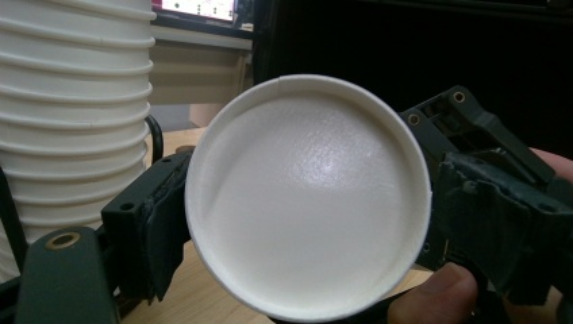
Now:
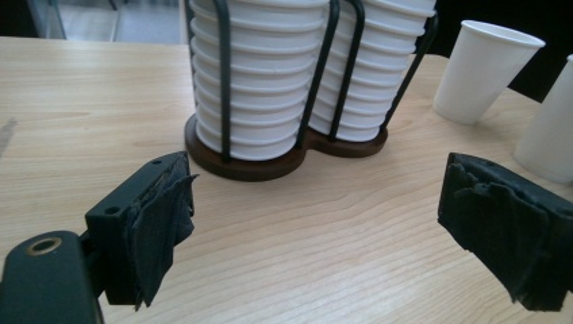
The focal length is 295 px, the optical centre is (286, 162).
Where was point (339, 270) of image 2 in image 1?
out of view
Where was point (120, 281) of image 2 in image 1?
on the gripper
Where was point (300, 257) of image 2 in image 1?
out of view
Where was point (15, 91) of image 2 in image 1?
out of view
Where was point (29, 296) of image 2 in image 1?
on the gripper
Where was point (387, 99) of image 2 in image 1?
hidden
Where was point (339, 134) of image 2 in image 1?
hidden
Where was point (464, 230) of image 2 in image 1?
on the gripper
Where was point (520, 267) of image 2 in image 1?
on the gripper
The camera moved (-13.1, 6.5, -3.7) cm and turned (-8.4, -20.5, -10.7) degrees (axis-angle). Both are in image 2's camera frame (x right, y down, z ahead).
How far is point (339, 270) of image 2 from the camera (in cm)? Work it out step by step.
In image 1: out of view, so can't triangulate
Depth: about 17.8 cm
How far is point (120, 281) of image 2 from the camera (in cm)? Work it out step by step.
In image 1: it moves with the camera, so can't triangulate
Depth: about 6.7 cm
